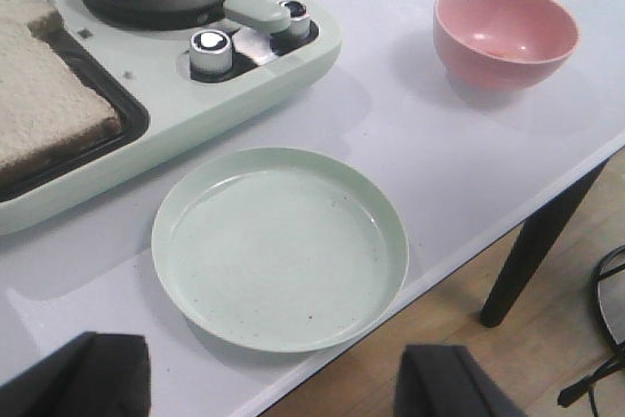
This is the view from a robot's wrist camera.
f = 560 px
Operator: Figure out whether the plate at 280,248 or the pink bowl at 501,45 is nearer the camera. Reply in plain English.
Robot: Between the pink bowl at 501,45 and the plate at 280,248, the one more in the foreground is the plate.
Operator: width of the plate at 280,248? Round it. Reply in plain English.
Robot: To fit around the plate at 280,248, the fingers should spread 7 inches.
